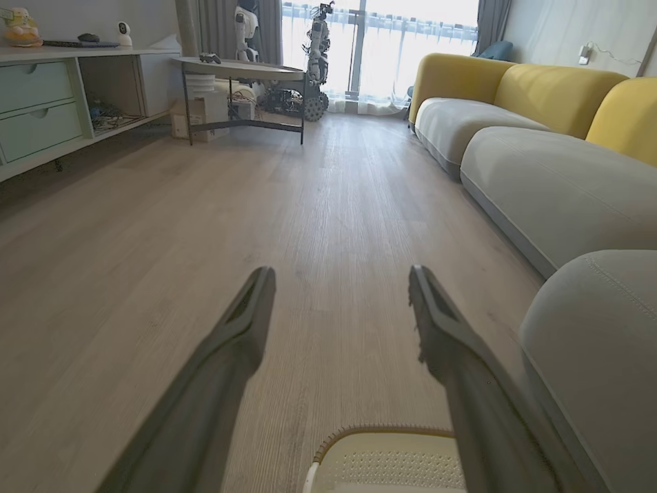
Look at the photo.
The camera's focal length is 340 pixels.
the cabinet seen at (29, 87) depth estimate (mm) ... 1181
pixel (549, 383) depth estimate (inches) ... 22.1
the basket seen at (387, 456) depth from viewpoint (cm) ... 46.8
